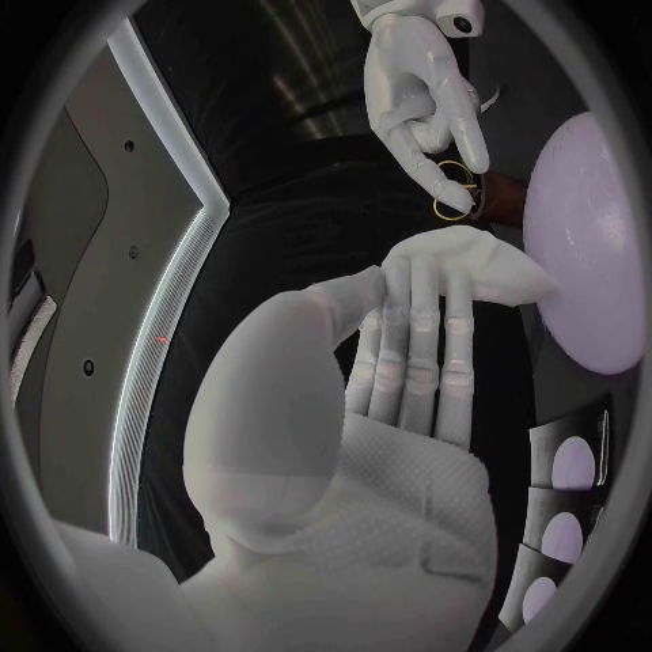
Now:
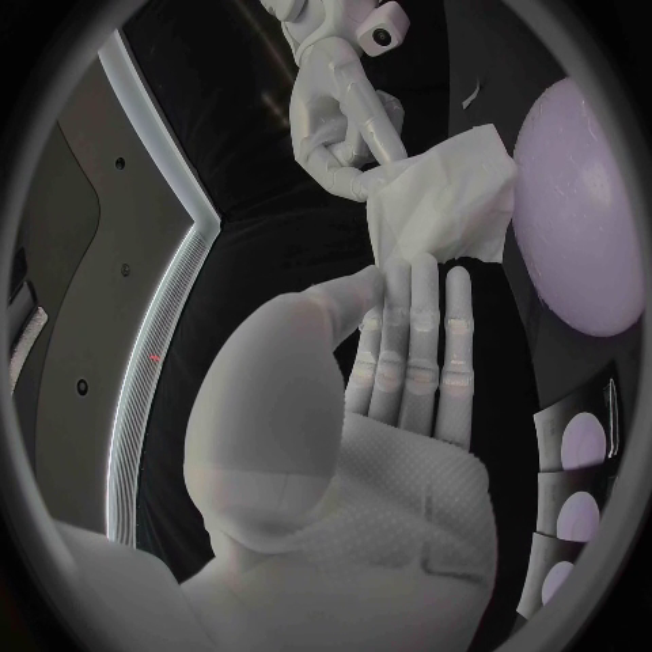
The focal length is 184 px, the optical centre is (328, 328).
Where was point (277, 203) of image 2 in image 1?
[287, 190]
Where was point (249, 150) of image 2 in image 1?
[260, 135]
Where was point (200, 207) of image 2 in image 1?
[209, 190]
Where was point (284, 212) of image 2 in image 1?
[294, 200]
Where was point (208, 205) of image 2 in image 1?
[218, 189]
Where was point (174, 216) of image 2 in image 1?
[183, 199]
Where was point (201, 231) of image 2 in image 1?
[210, 215]
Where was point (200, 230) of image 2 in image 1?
[209, 213]
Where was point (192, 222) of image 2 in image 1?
[201, 205]
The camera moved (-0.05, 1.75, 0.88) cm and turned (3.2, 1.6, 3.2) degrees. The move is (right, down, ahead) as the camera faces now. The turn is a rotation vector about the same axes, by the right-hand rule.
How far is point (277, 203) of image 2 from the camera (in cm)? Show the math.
Same point in image 1: (287, 190)
Lens distortion: too large to triangulate
Depth: about 121.0 cm
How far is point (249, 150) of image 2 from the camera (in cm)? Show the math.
Same point in image 1: (260, 135)
Lens distortion: too large to triangulate
Depth: about 97.9 cm
